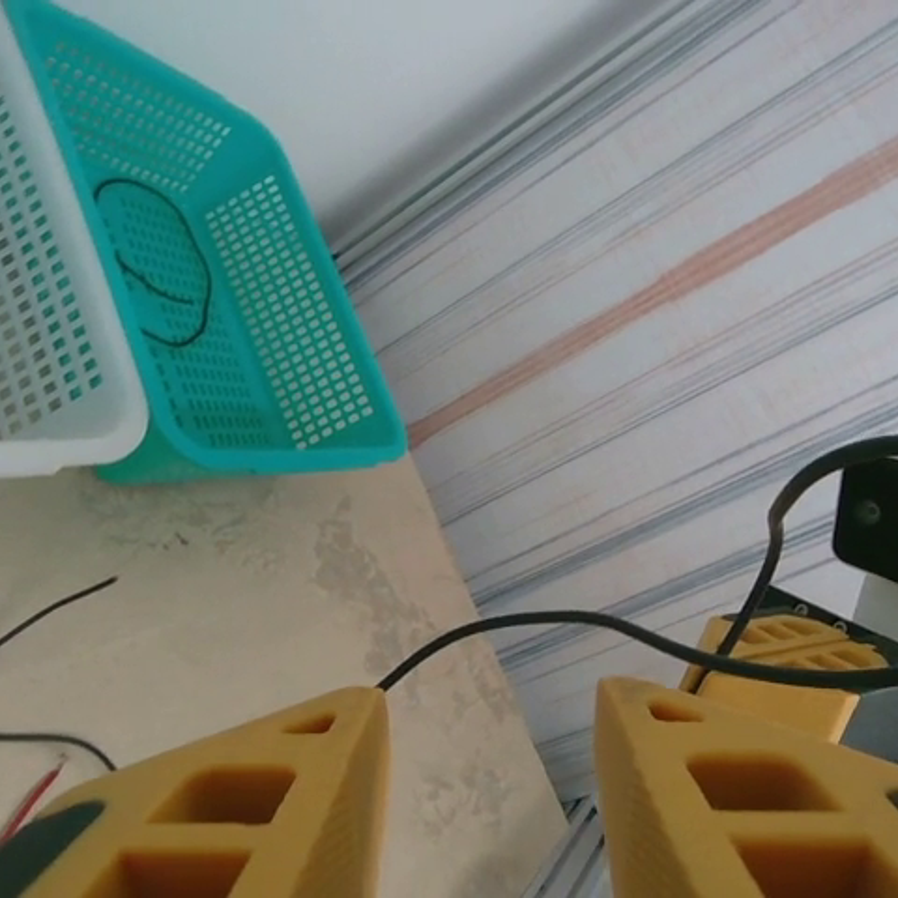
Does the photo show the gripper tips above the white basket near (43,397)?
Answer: No.
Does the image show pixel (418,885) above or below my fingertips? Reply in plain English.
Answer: In the image, pixel (418,885) is below the fingertips.
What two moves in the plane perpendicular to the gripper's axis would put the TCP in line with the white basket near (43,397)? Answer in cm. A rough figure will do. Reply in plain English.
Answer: Move the gripper 24 cm left and 8 cm down.
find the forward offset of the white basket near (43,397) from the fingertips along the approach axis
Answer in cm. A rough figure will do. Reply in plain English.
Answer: 30 cm more.
